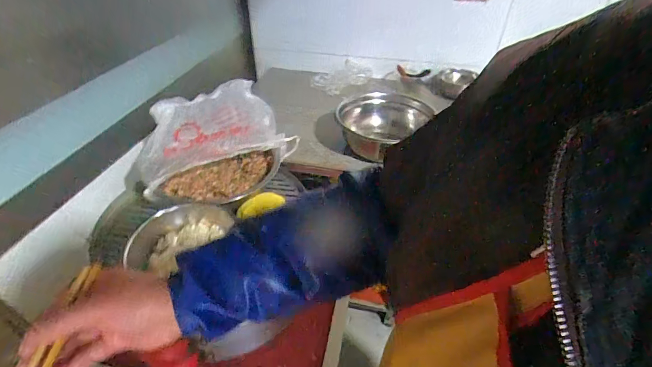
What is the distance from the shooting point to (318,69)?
63.45 inches

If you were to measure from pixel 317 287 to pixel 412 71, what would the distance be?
4.259 feet

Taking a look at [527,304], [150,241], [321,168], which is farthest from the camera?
[321,168]

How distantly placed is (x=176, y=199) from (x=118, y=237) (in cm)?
14.2

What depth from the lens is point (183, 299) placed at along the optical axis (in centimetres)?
32.2

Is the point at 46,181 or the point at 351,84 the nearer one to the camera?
the point at 46,181

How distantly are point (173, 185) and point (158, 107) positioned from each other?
0.652 ft

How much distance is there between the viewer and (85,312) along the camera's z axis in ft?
1.011

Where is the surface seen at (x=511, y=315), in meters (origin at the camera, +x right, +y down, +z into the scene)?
(0.098, 0.070, 0.181)

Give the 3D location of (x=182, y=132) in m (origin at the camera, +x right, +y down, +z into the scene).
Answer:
(-0.338, -0.119, 0.805)

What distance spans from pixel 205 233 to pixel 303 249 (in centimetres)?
39.1

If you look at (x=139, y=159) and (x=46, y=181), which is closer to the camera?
(x=139, y=159)

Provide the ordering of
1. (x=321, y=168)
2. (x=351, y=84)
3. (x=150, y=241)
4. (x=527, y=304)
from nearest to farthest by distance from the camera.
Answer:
(x=527, y=304) → (x=150, y=241) → (x=321, y=168) → (x=351, y=84)

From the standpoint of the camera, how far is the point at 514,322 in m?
0.177

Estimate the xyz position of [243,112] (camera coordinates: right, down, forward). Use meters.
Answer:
(-0.209, -0.178, 0.861)

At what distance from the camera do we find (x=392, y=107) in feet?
3.820

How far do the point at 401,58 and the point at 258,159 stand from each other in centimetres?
125.4

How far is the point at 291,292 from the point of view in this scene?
34.0 cm

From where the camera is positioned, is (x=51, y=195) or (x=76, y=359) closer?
(x=76, y=359)

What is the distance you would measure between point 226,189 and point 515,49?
2.152 feet

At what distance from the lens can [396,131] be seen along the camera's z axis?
45.27 inches

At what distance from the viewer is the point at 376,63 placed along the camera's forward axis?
1.659m

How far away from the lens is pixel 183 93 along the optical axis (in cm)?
156.7
